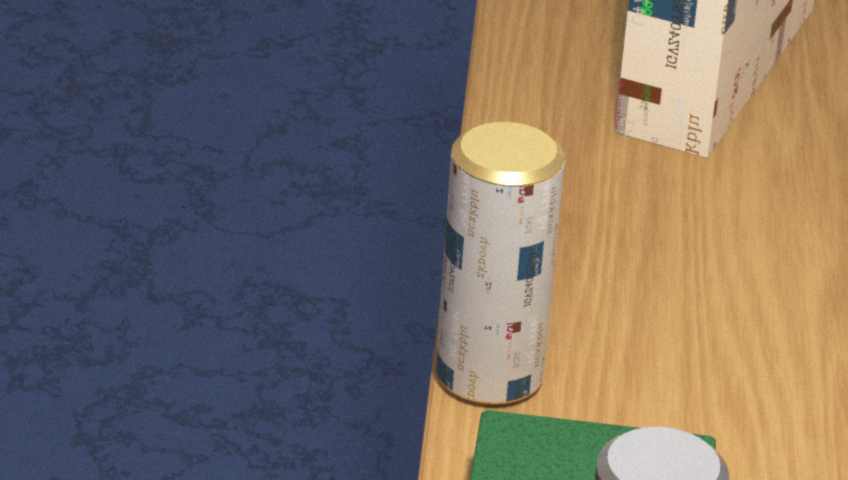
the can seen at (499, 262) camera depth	1.3 metres
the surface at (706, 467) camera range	1.1 metres
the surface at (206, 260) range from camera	2.6 metres
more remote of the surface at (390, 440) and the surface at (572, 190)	The surface at (390, 440)
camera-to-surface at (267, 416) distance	2.4 metres
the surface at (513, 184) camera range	1.3 metres
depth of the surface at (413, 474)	2.4 metres
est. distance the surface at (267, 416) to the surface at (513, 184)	1.2 metres
